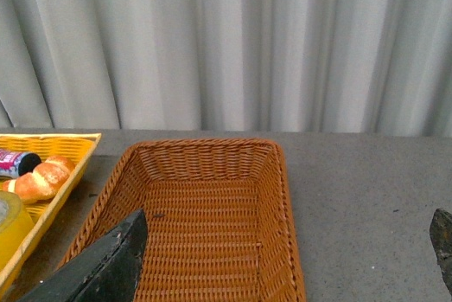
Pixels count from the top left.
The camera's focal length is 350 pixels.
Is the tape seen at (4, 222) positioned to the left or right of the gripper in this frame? left
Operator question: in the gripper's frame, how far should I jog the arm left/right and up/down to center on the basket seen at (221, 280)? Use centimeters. left by 4.5cm and down by 26.2cm
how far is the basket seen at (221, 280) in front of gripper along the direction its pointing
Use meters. roughly 0.180m
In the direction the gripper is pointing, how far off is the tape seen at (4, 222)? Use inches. roughly 8.5in
